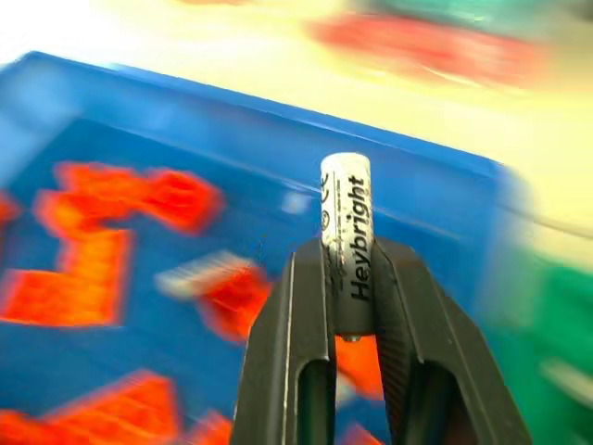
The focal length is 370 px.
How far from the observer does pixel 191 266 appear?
8.06 inches

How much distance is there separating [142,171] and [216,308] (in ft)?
0.367

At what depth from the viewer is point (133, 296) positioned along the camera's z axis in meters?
0.197

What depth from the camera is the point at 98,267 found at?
0.678 feet

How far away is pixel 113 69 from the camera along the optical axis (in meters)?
0.242

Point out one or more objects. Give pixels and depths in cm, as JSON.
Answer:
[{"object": "gripped battery", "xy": [347, 243], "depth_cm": 8.8}]

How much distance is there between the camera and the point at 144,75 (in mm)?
235

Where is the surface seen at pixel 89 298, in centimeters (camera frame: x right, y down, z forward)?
(-11.0, 4.1, 19.7)

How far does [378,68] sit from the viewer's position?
0.967 feet

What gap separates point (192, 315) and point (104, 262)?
0.211ft

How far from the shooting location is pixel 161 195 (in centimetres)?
23.0

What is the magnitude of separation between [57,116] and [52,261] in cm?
12.4

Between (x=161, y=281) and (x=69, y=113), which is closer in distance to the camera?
(x=161, y=281)

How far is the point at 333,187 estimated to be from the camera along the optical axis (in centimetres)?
9.3

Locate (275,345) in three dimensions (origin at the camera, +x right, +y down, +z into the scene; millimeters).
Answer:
(-3, 20, 61)

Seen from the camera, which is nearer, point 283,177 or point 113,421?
point 113,421

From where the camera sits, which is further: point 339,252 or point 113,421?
point 113,421

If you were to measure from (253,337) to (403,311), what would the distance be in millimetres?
27
